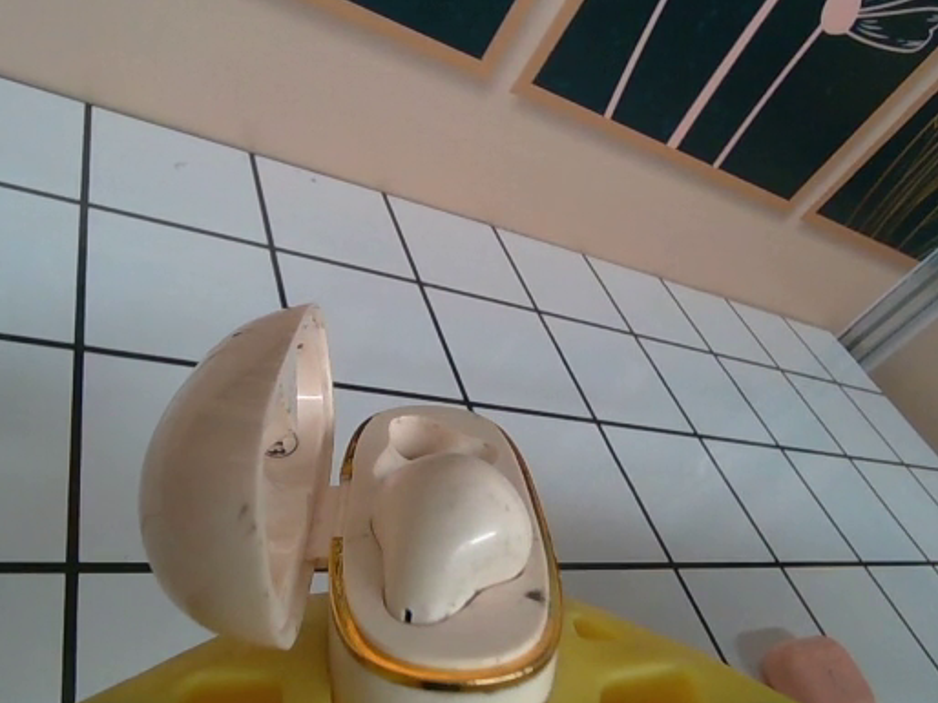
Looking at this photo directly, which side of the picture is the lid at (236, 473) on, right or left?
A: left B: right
A: left

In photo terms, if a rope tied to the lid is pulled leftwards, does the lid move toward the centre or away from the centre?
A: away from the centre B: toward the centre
A: away from the centre

